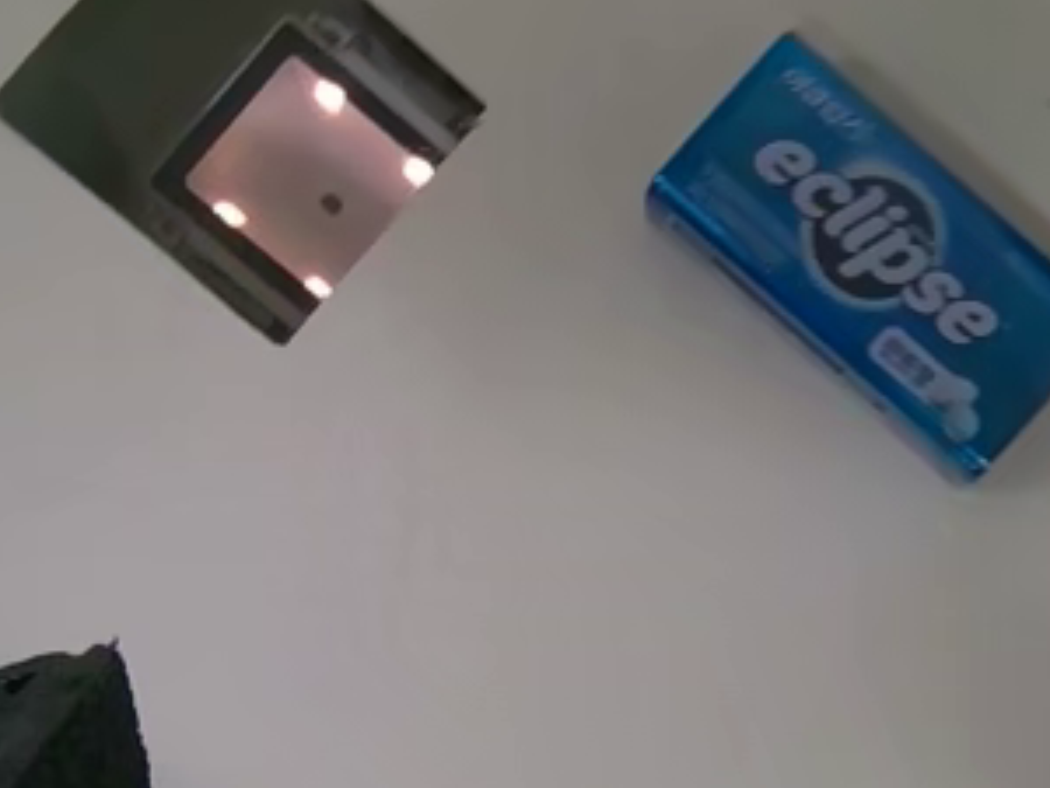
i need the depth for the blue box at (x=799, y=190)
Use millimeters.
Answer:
237 mm
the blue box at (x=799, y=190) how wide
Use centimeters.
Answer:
3.8 cm
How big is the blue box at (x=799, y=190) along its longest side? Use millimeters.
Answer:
75 mm
